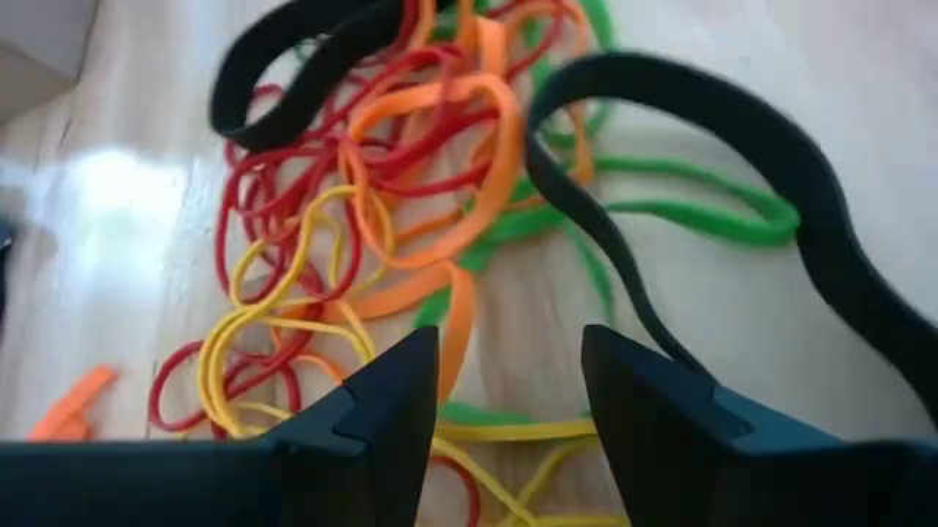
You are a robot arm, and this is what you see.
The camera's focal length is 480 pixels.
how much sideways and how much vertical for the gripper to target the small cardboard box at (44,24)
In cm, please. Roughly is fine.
24 left; 9 up
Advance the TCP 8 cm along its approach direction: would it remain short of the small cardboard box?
Yes.
